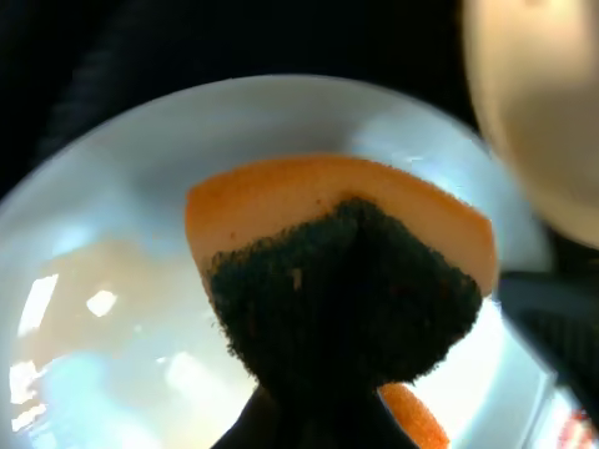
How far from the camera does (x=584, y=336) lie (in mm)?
123

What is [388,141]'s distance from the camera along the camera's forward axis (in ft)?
0.408

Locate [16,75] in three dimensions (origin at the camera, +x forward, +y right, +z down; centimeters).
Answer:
(10.5, -7.2, -3.8)

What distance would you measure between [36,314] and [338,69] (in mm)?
115

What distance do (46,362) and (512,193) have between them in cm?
15.6

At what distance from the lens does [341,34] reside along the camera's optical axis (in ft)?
0.387

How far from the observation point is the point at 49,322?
123mm

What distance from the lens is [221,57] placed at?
0.370 feet

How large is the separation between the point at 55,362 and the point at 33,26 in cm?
9.4

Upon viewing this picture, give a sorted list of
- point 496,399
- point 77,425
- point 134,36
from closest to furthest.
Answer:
point 134,36, point 77,425, point 496,399

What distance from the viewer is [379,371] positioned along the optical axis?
6.7 centimetres

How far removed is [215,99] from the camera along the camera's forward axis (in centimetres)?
11.0

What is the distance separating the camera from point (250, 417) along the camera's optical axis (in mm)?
63

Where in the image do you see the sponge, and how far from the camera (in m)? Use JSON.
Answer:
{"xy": [337, 270], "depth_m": 0.067}

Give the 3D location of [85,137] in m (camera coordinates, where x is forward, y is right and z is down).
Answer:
(0.109, -0.057, -0.023)

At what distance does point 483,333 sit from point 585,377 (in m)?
0.040

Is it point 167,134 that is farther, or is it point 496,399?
point 496,399

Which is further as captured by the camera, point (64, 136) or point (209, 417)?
point (209, 417)
